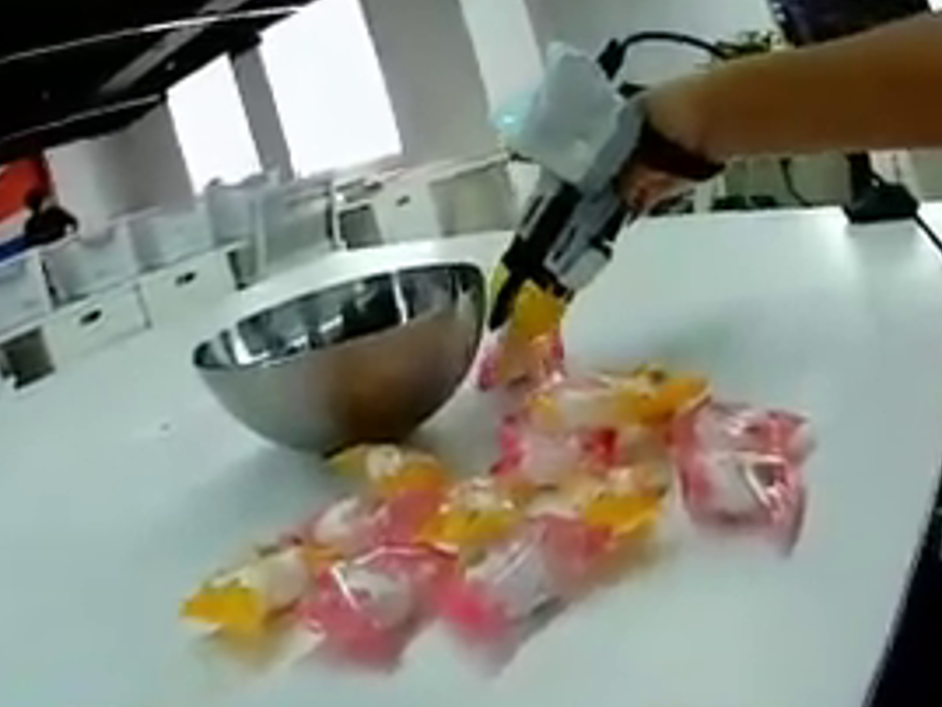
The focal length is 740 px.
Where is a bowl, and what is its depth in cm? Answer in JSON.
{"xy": [341, 351], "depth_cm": 39.1}
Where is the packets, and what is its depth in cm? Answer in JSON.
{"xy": [506, 523], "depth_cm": 31.1}
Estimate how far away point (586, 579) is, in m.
0.284
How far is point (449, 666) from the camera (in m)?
0.259
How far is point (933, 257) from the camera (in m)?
0.509
